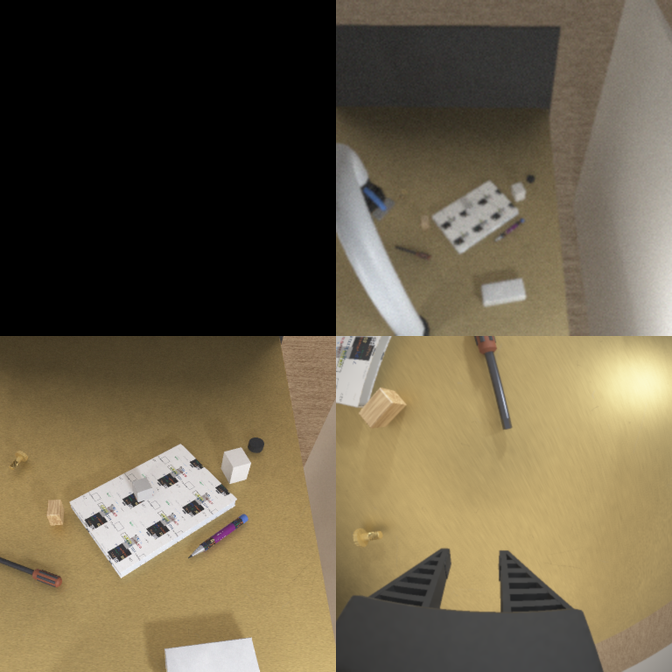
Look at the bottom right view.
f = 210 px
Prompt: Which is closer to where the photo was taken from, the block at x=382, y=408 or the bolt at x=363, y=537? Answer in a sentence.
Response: Pretty sure it's the block.

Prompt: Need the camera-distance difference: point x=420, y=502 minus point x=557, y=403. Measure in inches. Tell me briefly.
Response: Estimated 1.2 inches.

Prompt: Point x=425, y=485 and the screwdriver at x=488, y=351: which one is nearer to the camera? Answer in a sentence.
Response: It looks like the screwdriver at x=488, y=351 is nearer.

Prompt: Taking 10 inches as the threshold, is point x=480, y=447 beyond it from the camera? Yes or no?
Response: No

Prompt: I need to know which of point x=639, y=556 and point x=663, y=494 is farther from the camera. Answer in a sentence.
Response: Point x=639, y=556 lies farther out.

